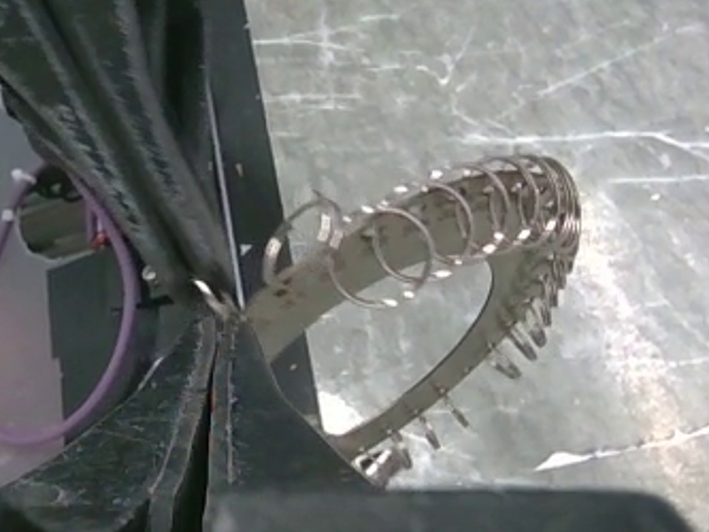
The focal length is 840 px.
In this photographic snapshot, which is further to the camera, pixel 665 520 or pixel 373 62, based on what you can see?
pixel 373 62

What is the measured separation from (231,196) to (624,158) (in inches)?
9.41

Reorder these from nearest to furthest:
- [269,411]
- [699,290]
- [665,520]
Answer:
[665,520] < [269,411] < [699,290]

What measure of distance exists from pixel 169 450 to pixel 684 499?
0.375 meters

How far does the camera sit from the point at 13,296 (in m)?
0.545

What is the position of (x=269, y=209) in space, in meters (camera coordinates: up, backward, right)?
(0.036, -0.533, -0.055)

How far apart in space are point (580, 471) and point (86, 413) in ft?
0.882

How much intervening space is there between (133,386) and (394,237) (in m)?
0.362

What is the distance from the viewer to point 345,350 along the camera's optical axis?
478mm

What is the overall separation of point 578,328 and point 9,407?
342mm

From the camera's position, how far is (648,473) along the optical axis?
1.369ft

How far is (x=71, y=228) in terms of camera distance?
55.1 cm

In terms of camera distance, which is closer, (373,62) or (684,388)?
(684,388)

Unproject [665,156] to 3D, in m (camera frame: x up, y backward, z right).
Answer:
(0.061, -0.481, 0.169)

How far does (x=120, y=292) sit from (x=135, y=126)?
0.391 metres

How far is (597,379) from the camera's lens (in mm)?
440

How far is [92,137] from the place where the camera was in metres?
0.148

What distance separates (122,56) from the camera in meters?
0.146

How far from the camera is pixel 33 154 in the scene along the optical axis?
59.3cm

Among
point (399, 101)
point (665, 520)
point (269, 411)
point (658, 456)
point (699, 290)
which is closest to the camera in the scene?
point (665, 520)

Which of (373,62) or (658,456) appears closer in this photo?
(658,456)

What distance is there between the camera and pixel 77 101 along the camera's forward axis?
146 mm

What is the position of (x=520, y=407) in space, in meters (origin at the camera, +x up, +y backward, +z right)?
(-0.072, -0.443, 0.083)
